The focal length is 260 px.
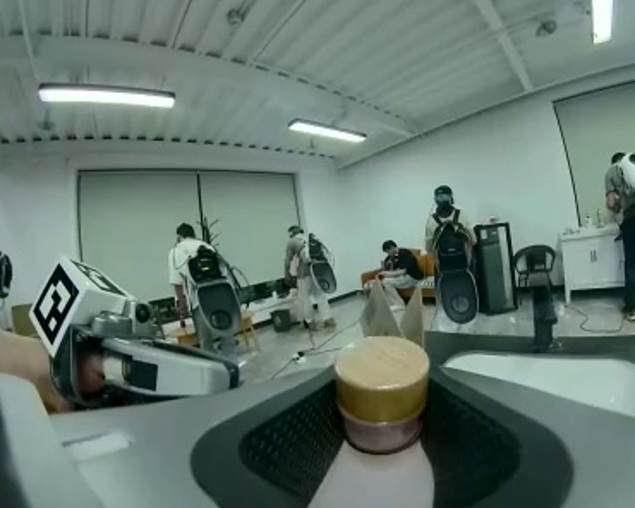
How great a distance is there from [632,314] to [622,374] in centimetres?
230.6

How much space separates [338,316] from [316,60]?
127.48 inches

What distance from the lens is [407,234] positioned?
13.782 feet

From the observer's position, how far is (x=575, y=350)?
0.373 metres

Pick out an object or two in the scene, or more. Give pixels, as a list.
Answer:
- wooden cap (381,388)

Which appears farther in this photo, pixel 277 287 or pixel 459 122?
pixel 277 287

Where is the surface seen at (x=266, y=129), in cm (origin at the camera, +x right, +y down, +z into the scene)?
(-79.5, -178.3, 366.9)

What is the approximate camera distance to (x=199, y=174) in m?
4.023

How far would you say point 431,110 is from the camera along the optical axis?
10.663ft

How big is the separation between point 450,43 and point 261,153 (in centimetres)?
337.8

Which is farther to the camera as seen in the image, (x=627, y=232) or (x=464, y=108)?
(x=464, y=108)

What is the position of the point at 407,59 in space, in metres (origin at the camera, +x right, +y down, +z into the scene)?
(0.796, -1.982, 2.129)

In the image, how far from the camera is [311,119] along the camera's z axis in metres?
3.472

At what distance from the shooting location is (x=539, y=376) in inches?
14.62

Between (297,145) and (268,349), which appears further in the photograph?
(297,145)

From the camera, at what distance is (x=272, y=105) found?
3.004 metres

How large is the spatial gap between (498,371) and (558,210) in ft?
10.575

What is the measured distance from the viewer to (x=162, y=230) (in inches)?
147.40
